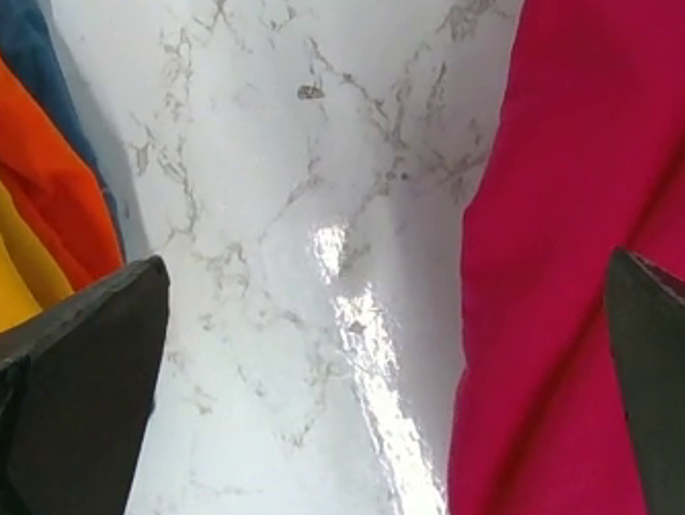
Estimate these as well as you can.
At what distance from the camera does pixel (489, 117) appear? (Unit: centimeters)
30.6 centimeters

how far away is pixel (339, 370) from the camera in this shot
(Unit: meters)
0.323 meters

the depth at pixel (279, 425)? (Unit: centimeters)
32.9 centimeters

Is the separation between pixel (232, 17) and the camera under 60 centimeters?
Yes

